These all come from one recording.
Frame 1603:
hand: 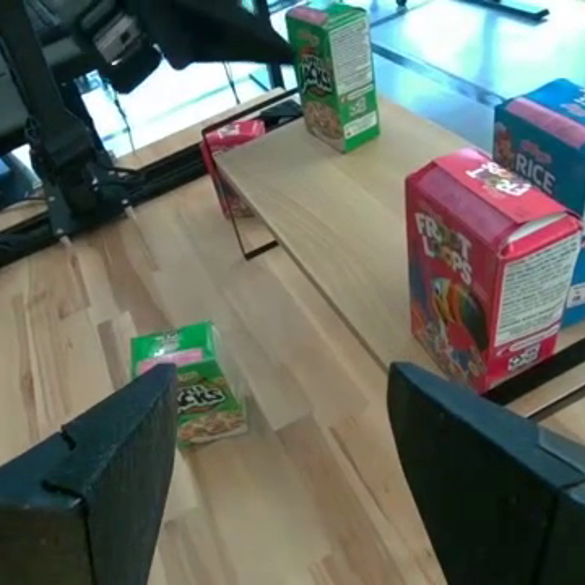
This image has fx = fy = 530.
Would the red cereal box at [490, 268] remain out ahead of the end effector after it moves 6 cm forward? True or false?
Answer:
True.
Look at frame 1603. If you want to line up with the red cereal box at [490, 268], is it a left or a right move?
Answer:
I'd say right.
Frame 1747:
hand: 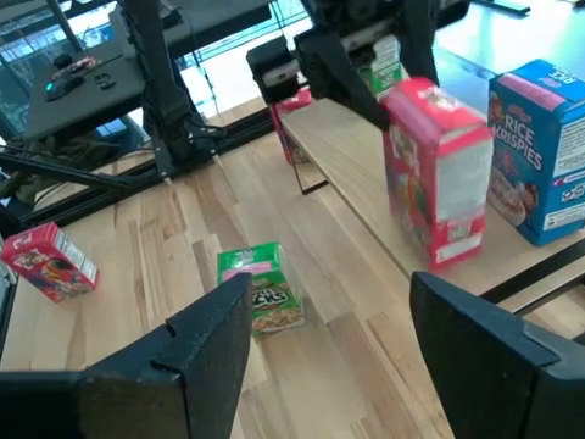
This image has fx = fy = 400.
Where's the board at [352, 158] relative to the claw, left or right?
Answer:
Right, that's it.
